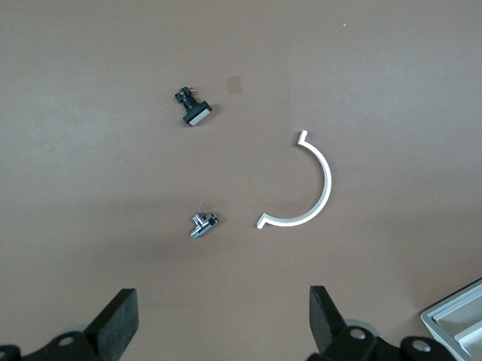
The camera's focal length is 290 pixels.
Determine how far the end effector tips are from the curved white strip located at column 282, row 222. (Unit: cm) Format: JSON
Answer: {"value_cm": 37.9}
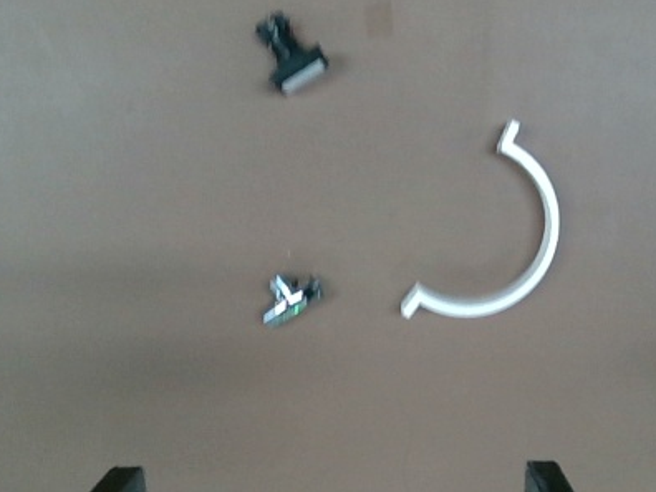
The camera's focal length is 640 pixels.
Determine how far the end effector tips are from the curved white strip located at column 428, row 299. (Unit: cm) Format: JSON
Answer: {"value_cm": 41.5}
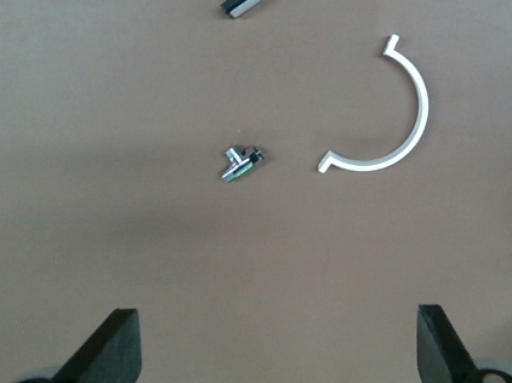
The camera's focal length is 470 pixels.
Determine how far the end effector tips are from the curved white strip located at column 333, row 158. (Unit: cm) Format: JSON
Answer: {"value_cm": 44.2}
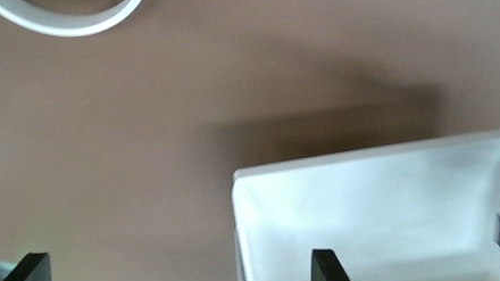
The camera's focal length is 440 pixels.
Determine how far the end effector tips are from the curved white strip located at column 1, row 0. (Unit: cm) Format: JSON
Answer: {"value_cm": 29.8}
